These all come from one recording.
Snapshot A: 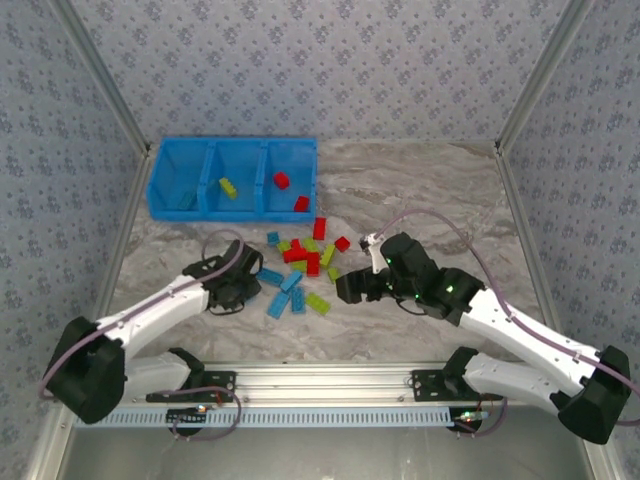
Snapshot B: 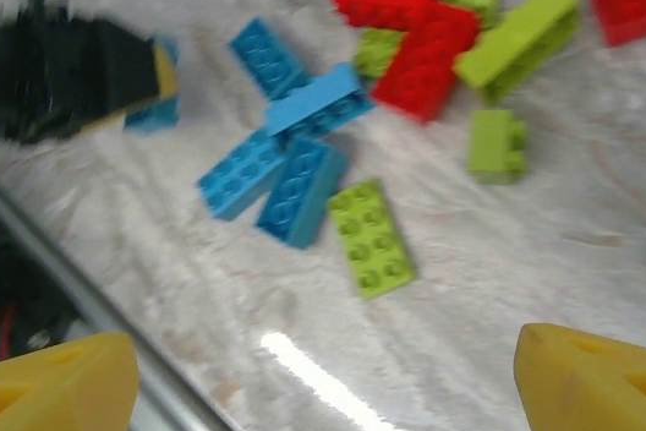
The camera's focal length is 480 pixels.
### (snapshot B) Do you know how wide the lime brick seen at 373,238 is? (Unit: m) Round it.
0.03 m.

